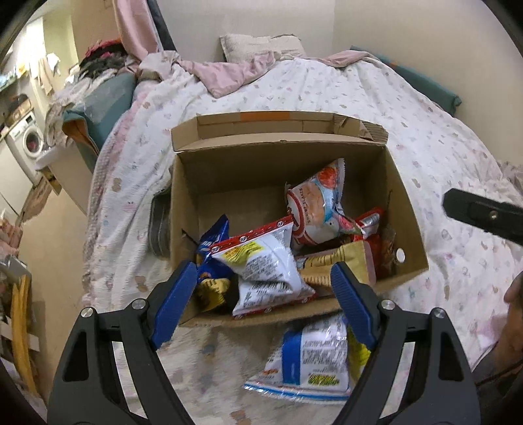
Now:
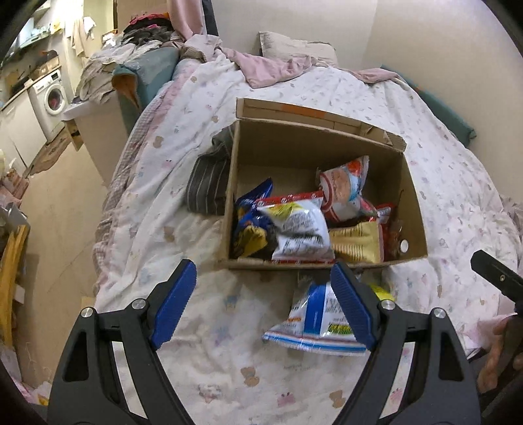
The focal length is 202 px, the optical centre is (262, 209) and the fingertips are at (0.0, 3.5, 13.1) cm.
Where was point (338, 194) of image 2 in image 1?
[310, 215]
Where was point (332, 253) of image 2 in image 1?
[309, 290]
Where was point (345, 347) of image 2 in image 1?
[328, 396]
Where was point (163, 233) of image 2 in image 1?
[135, 284]
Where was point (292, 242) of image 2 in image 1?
[254, 293]
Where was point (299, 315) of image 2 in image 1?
[276, 367]
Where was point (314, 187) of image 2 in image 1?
[282, 210]
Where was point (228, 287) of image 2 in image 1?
[203, 337]
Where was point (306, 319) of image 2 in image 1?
[283, 370]
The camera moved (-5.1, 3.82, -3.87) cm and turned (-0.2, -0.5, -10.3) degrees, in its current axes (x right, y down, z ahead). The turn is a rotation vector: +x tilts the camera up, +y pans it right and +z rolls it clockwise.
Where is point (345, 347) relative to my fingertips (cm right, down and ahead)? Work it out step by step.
Match in image 1: (328, 396)
Lens distortion: too large to triangulate
Depth by eye ≈ 15.6 cm
Right of the camera ≈ 8.3 cm
Down from the camera ≈ 13.8 cm
Offset = (right, down, depth) − fingertips = (8.3, 13.8, 15.6) − (0.0, 3.5, 13.1) = (8.3, 10.3, 2.5) cm
If I closed now, would that point be between the fingertips? no
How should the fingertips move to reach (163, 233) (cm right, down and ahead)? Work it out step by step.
Match in image 1: (135, 284)
Lens distortion: too large to triangulate
Depth by eye ≈ 28.4 cm
Right of the camera ≈ -15.4 cm
Down from the camera ≈ 3.7 cm
Offset = (right, down, depth) − fingertips = (-15.4, 3.7, 28.4) − (0.0, 3.5, 13.1) = (-15.4, 0.2, 15.3) cm
If I closed now, would that point be between the fingertips? no
